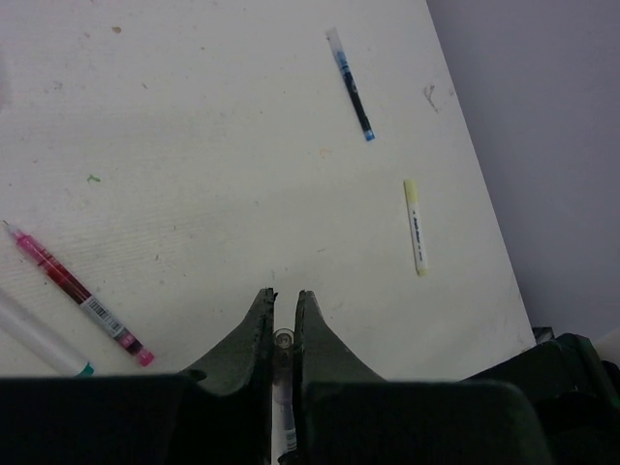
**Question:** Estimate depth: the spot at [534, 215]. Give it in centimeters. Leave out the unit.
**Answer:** 64.1

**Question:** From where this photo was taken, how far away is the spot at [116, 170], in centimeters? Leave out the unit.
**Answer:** 27.1

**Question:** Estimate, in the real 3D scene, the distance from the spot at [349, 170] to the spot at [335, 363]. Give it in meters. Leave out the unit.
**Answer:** 0.364

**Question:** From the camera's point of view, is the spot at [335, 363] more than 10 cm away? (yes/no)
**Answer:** no

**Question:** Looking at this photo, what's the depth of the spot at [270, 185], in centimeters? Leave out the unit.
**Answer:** 35.5

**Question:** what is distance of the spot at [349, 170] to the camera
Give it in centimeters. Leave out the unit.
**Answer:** 42.8

